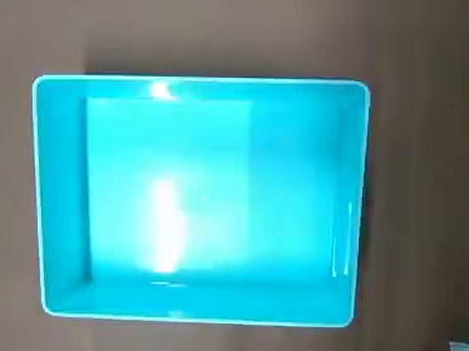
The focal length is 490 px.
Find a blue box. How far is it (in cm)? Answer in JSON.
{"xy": [201, 198], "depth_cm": 57.5}
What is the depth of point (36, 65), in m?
0.556
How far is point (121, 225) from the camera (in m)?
0.586
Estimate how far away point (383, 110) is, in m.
0.548
